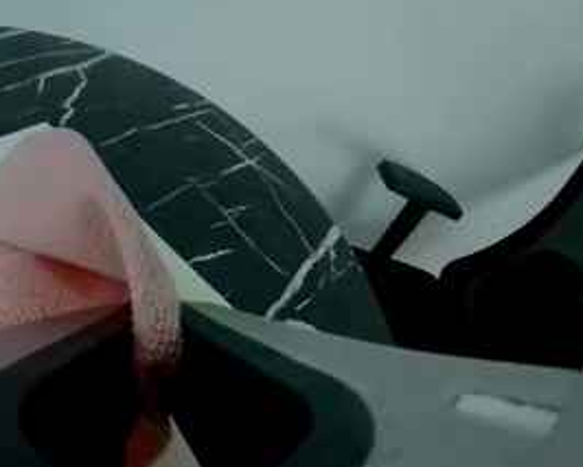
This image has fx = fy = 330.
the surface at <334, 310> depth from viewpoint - 275 mm
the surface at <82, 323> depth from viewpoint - 84 mm
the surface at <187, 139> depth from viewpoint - 317 mm
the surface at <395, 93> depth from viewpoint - 678 mm
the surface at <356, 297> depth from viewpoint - 295 mm
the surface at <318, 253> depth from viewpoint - 306 mm
